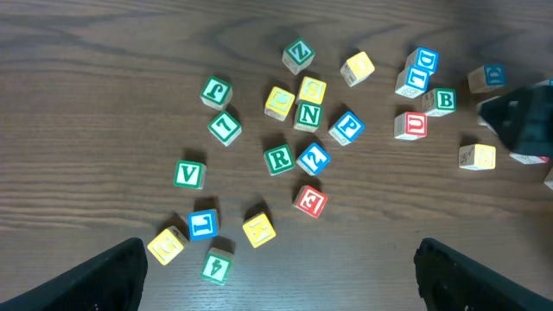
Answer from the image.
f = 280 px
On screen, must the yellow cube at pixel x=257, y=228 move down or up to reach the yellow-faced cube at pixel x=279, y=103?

Up

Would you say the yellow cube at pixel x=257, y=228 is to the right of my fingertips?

Nope

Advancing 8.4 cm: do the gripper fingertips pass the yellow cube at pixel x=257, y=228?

Nope

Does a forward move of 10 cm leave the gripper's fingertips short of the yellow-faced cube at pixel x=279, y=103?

Yep

